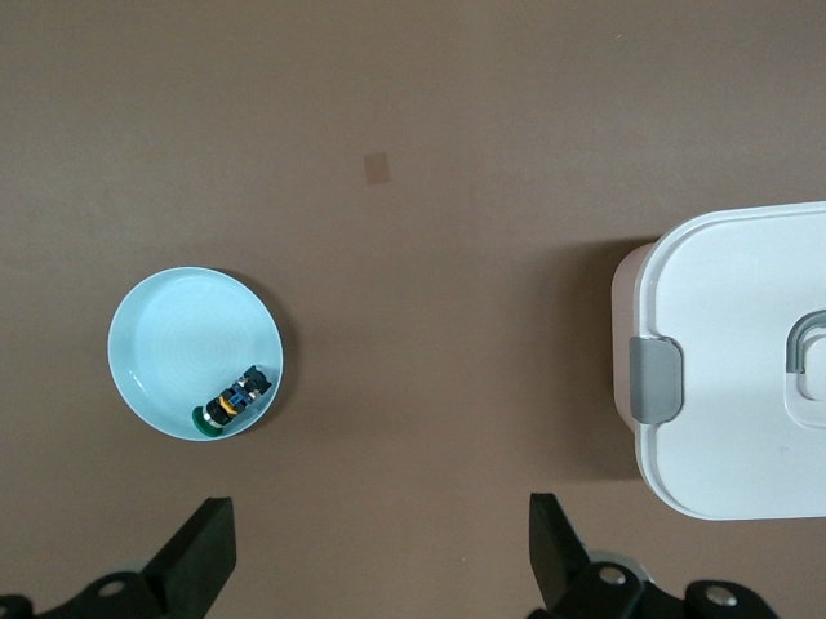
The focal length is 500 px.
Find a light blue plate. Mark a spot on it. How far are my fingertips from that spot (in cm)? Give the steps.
Where the fingertips would meet: at (385, 504), depth: about 16.4 cm
Light blue plate: at (190, 328), depth: about 53.5 cm
Ahead = object depth - fingertip depth = 53.5 - 16.4 = 37.1 cm
Right of the fingertips: about -23.3 cm
Down from the fingertips: about -4.8 cm
Total distance = sqrt(ahead^2 + right^2 + down^2) = sqrt(37.1^2 + (-23.3)^2 + (-4.8)^2) = 44.1 cm
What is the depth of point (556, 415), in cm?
53.0
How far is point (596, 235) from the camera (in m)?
0.501
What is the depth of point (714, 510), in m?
0.377
